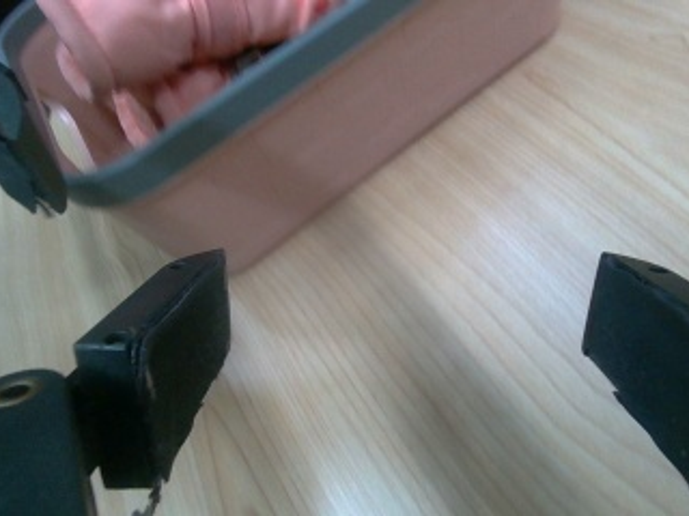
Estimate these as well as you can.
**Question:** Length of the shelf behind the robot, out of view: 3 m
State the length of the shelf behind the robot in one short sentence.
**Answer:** The shelf behind the robot is 3 m long.

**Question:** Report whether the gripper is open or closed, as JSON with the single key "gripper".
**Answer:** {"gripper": "open"}

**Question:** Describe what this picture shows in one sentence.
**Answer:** Dark gripper fingers are spread over a light wood-grain surface, next to a pink bin with a grey rim that has something pink inside it.

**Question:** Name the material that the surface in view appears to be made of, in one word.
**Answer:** Wood

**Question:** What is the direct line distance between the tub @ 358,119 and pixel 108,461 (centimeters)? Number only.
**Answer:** 17.1

